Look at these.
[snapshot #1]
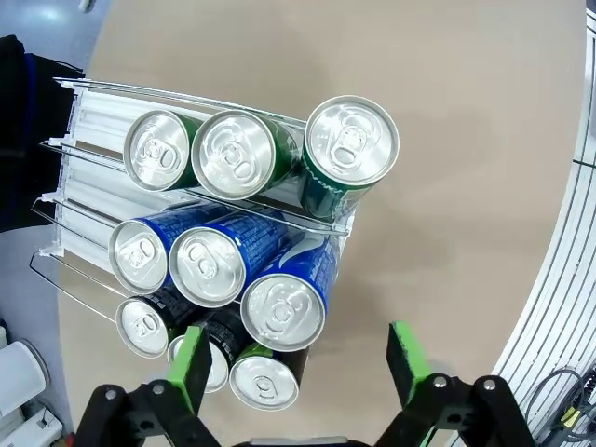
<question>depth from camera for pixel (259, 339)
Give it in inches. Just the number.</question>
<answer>7.9</answer>
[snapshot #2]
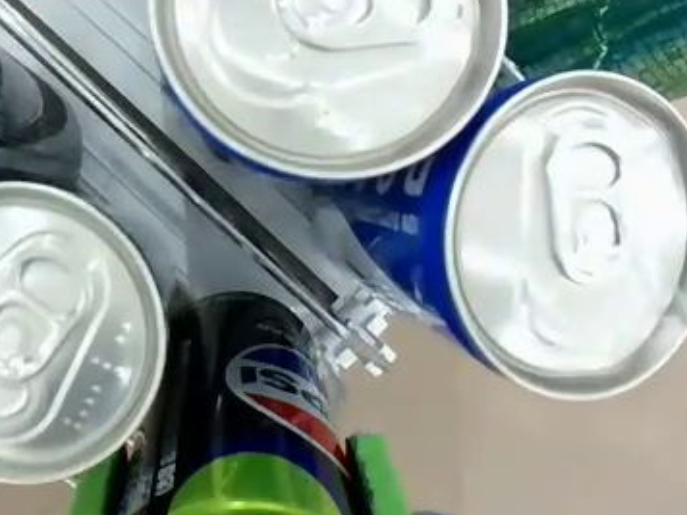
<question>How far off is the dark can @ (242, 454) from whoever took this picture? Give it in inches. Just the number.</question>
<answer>4.7</answer>
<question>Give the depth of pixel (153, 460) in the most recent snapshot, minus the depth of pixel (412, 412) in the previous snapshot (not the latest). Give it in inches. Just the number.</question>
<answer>1.7</answer>
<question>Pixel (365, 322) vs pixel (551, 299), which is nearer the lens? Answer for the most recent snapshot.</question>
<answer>pixel (551, 299)</answer>
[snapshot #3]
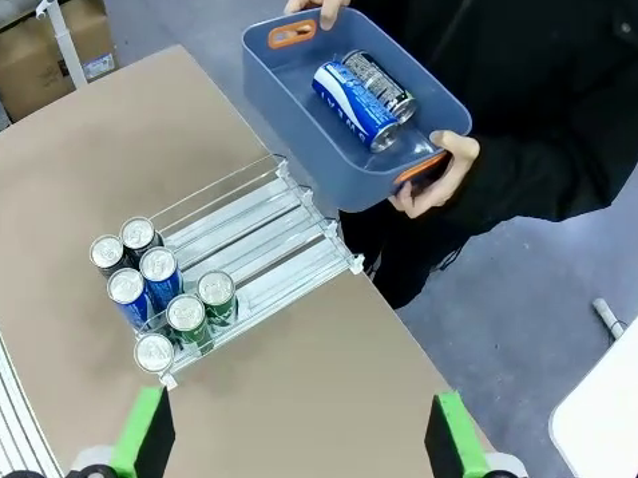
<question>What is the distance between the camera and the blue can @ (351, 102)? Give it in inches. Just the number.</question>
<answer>23.7</answer>
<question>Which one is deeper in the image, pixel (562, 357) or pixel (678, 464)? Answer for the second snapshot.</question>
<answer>pixel (678, 464)</answer>
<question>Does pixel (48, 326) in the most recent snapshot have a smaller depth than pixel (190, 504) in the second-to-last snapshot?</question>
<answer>no</answer>
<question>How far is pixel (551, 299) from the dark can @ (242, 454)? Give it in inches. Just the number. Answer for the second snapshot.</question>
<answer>2.3</answer>
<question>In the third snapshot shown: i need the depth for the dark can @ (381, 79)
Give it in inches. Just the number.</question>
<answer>24.6</answer>
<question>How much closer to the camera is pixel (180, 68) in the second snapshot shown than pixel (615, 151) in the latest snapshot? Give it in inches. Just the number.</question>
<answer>18.7</answer>
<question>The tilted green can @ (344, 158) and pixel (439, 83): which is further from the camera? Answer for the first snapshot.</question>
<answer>pixel (439, 83)</answer>
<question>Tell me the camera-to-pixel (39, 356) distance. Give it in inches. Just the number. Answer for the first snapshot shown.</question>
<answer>64.4</answer>
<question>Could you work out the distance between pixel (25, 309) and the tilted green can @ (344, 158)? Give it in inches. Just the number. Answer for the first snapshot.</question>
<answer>92.7</answer>
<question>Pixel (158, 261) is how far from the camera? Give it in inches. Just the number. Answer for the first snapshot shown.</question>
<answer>8.1</answer>
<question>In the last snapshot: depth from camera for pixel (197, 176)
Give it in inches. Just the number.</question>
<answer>34.2</answer>
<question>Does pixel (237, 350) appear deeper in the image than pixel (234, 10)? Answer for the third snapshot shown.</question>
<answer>no</answer>
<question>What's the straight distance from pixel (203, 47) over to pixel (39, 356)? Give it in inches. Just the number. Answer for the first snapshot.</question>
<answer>93.0</answer>
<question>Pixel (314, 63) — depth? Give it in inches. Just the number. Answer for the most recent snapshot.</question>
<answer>27.1</answer>
